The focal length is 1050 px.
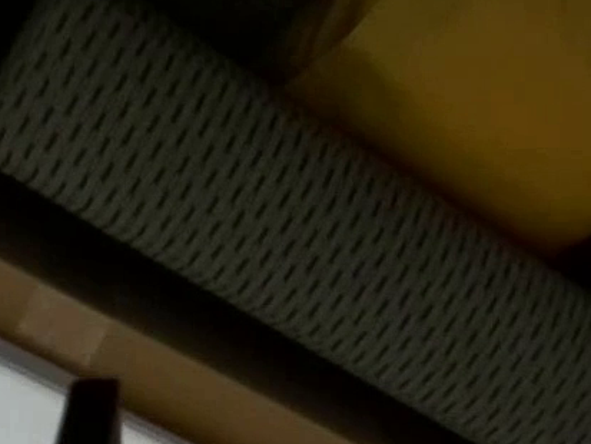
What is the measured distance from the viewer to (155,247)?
63.5 centimetres

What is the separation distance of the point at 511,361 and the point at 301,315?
0.143 m

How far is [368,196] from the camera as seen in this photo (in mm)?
656

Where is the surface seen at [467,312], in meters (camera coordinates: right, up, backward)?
(0.108, -0.058, -0.675)

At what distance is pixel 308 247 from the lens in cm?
64.8

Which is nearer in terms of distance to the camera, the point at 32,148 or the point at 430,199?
the point at 32,148

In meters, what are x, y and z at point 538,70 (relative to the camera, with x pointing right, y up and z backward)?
(0.148, 0.092, -0.669)

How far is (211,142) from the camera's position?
62.8 cm

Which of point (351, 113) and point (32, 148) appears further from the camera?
point (351, 113)

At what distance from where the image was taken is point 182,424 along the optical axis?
62.1 centimetres

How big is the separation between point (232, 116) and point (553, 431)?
0.299m

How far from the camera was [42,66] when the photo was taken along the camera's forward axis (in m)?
0.604

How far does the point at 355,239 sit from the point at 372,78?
0.104 meters

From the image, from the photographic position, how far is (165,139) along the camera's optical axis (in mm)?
622

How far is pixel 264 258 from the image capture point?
64.4 centimetres

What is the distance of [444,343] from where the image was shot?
67.5 centimetres

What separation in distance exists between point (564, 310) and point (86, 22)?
353 mm

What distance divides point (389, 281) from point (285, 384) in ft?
0.304

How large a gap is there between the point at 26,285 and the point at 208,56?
174mm

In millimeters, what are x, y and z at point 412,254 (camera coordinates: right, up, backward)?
(72, -21, -662)
